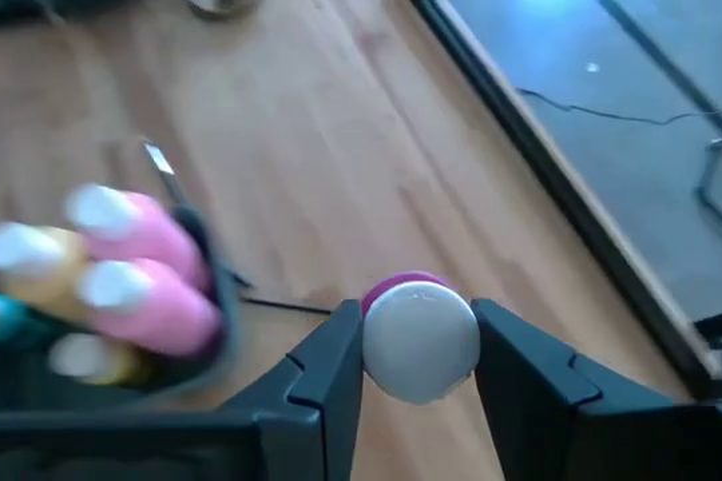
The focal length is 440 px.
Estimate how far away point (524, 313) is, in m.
0.40
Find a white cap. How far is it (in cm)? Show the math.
Pixel: (103, 214)
Edges: (90, 233), (113, 188)
Apparent size = √((113 − 90)² + (233 − 188)²) = 51 px
Actual size ≈ 2.9 cm
Distance from the camera = focal length × actual size ÷ apparent size = 440 × 2.9 ÷ 51 = 25.0 cm
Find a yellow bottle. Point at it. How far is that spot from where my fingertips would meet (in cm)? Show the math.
Where the fingertips would meet: pixel (423, 314), depth ≈ 10.9 cm
Yellow bottle: pixel (35, 255), depth ≈ 23.9 cm
Ahead = object depth − fingertip depth = 23.9 − 10.9 = 13.0 cm
Right of the fingertips ≈ -20.4 cm
Down from the fingertips ≈ -1.0 cm
Distance = √(ahead² + right² + down²) = √(13.0² + (-20.4)² + (-1.0)²) = 24.2 cm
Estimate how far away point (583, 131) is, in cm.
155.0
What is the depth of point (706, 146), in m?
1.54
